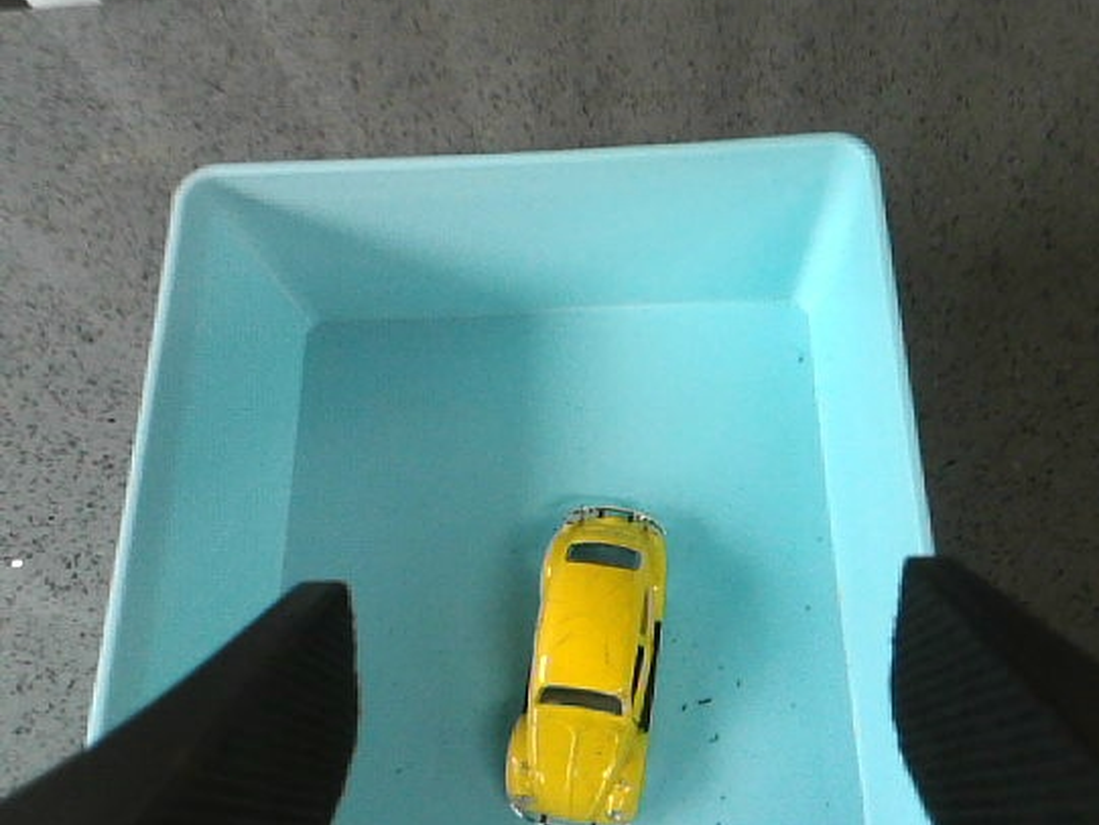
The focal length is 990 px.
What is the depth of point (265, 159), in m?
0.475
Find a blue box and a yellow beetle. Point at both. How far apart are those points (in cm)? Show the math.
Blue box: pixel (884, 342), depth ~ 32.4 cm
Yellow beetle: pixel (594, 671), depth ~ 34.0 cm
Difference across the image ~ 14.7 cm
Depth difference = 34.0 - 32.4 = 1.6 cm
Straight-line distance = sqrt(difference across the image**2 + depth difference**2) = sqrt(14.7**2 + 1.6**2) = 14.8 cm
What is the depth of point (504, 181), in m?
0.346
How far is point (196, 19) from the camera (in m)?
0.509
